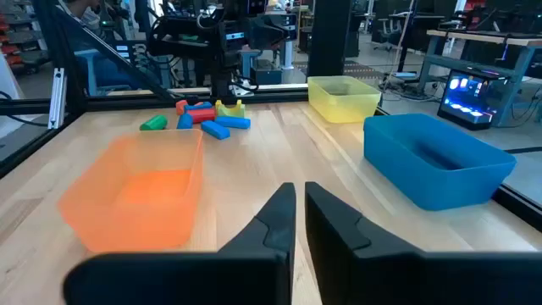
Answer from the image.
the orange bin near 135,191 observed depth (cm): 39
pixel 490,102 observed depth (cm): 273
pixel 539,183 observed depth (cm): 191
pixel 138,166 observed depth (cm): 43
pixel 15,62 observed depth (cm): 350
pixel 79,114 observed depth (cm): 68
depth to pixel 59,18 (cm): 61
